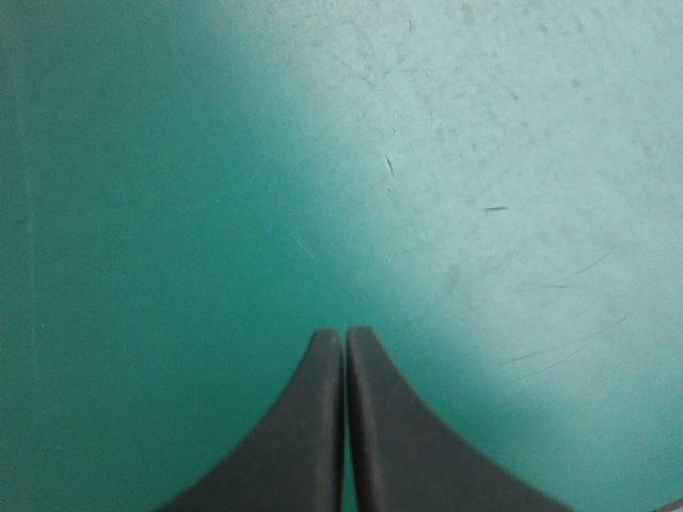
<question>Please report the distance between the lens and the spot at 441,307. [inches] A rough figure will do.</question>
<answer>9</answer>
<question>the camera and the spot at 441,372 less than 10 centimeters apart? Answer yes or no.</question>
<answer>no</answer>
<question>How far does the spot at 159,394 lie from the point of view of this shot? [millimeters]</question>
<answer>242</answer>
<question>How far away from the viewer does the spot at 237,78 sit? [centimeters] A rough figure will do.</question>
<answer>27</answer>
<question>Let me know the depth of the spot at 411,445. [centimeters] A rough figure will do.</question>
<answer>7</answer>
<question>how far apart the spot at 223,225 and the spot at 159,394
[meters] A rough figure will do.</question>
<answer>0.08</answer>
